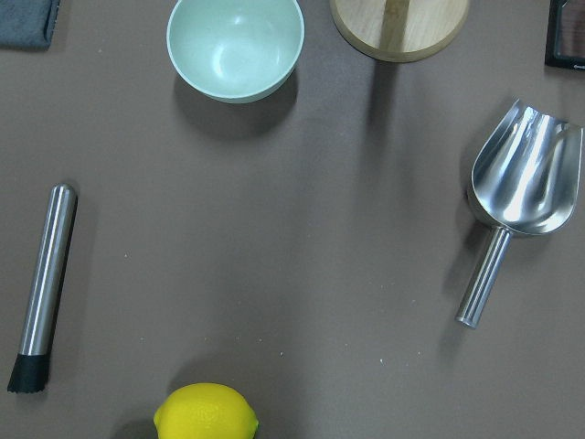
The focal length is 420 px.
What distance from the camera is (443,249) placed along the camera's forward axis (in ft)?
1.389

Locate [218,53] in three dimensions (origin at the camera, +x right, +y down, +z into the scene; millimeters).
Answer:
(-80, -176, 451)

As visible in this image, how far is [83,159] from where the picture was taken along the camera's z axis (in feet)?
1.501

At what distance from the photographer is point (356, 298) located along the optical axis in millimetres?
421

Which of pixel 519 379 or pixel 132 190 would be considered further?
pixel 132 190

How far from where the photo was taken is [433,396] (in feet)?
1.325

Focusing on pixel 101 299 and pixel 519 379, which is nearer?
pixel 519 379

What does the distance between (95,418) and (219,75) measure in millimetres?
370

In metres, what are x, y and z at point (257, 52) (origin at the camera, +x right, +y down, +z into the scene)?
(-0.039, -0.177, 0.452)

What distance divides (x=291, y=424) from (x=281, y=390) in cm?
3.3

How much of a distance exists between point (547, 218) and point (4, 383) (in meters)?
0.556

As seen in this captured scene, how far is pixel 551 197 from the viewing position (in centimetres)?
39.7

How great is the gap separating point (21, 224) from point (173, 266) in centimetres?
17.3

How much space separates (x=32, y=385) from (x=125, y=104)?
11.76 inches

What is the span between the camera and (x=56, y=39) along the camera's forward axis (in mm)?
481

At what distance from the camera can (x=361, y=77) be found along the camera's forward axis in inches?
17.90

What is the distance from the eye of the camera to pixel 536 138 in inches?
16.37

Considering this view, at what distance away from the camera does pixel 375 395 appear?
0.407 meters

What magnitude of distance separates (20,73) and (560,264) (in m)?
0.613

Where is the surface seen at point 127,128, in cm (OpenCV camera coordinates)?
(-18.1, -9.8, 46.0)

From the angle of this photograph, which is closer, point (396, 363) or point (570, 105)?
point (396, 363)
